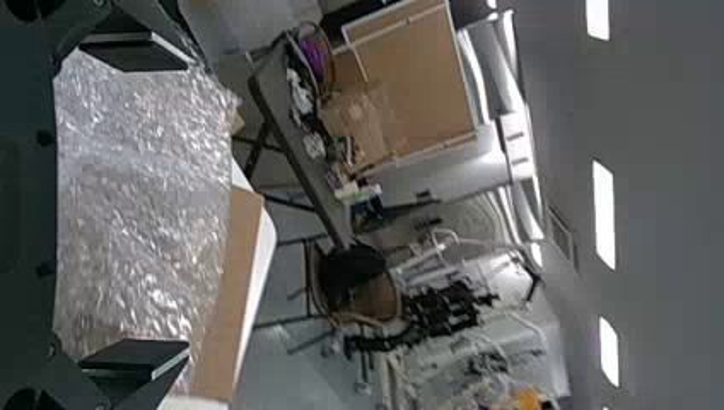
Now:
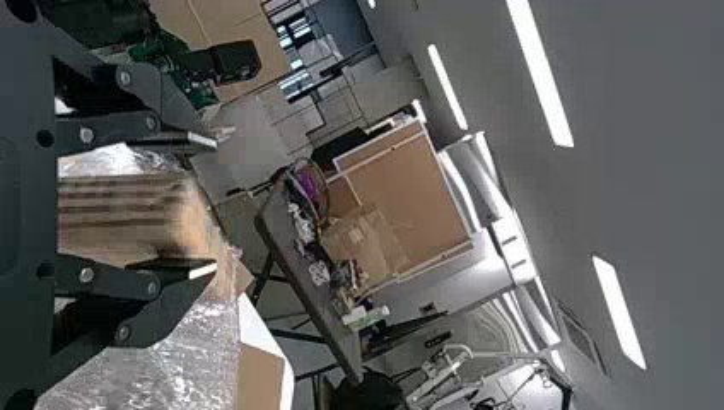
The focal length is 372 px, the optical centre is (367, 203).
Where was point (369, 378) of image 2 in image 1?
[358, 250]
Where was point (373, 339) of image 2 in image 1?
[367, 218]
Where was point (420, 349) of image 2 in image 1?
[410, 230]
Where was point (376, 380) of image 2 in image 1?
[364, 251]
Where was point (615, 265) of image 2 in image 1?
[614, 173]
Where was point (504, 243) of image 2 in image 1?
[510, 138]
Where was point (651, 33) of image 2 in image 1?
out of view
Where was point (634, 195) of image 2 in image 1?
[655, 101]
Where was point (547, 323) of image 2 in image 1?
[534, 220]
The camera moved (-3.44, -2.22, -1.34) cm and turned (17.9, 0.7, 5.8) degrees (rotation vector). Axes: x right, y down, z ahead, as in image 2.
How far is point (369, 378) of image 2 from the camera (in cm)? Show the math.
Match in image 1: (358, 250)
Lens distortion: small
Without the rotation = (358, 250) rotated by (-17.9, -0.7, -5.8) degrees = (364, 378)
Disparity in x = 364 - 369 = -5 px, too small to triangulate
Depth by eye ~ 193.5 cm
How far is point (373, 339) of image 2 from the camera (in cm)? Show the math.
Match in image 1: (367, 218)
Lens distortion: small
Without the rotation = (367, 218) rotated by (-17.9, -0.7, -5.8) degrees = (370, 340)
Disparity in x = 370 - 373 = -3 px, too small to triangulate
Depth by eye ~ 449.8 cm
